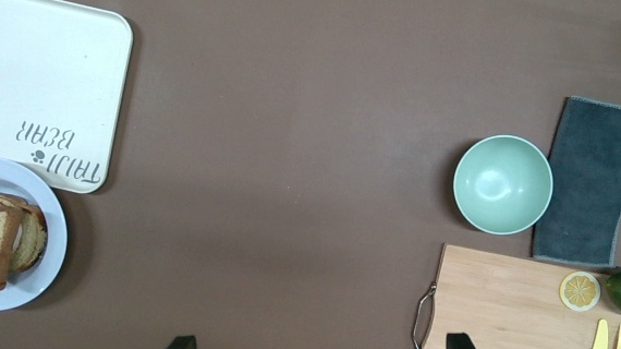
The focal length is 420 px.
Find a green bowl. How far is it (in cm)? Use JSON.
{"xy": [502, 184], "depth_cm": 59.9}
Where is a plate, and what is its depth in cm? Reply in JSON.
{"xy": [23, 182], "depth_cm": 59.4}
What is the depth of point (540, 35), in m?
0.600
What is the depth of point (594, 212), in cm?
60.9
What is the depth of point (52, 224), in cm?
59.5
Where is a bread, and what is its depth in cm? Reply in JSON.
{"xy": [33, 240], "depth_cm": 59.0}
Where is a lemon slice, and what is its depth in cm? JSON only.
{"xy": [580, 289], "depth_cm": 60.4}
